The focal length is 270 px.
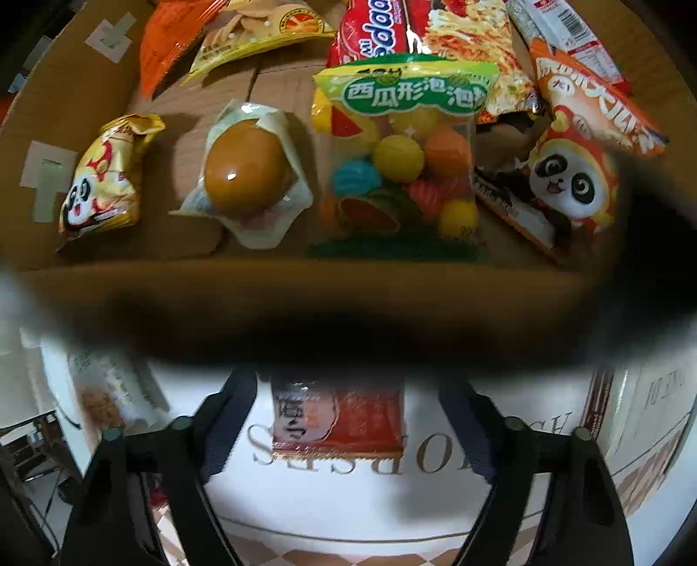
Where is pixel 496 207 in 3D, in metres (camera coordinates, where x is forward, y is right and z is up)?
(0.096, 0.063, 0.037)

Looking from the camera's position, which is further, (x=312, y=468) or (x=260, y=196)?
(x=312, y=468)

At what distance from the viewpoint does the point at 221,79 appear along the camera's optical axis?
10.0 centimetres

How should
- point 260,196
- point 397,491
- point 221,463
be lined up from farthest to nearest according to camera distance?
point 397,491 → point 260,196 → point 221,463

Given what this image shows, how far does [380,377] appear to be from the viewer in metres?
0.10

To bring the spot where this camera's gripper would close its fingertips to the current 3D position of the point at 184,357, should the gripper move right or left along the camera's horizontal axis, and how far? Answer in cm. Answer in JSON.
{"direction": "left", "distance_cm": 8.1}

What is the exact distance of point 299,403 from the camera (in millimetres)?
105

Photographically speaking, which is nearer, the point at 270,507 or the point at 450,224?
the point at 450,224

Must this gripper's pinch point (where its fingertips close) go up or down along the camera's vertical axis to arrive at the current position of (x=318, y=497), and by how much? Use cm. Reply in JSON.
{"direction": "down", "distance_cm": 7.7}

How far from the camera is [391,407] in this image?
0.10 m

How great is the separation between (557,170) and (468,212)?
0.143ft

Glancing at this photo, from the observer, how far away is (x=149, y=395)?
0.12 metres

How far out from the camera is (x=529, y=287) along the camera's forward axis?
3.96 inches

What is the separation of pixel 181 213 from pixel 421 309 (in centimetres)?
11.3

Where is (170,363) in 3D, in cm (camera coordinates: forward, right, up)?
(11.5, -9.1, -3.5)

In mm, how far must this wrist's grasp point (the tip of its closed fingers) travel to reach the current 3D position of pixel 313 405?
30

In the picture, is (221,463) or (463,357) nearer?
(221,463)

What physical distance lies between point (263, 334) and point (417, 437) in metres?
0.08

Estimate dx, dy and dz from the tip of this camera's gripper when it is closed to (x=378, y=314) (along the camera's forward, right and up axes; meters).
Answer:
(-0.027, 0.011, 0.029)

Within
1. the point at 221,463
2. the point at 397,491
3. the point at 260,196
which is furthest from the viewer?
the point at 397,491

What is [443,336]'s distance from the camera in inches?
4.07

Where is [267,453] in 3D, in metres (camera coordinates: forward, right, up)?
(0.119, -0.042, -0.083)

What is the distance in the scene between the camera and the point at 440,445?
11.1 centimetres

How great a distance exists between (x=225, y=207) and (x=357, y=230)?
0.176 ft

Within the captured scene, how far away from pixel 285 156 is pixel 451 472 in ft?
0.56

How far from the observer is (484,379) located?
106mm

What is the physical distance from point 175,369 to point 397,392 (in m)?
0.11
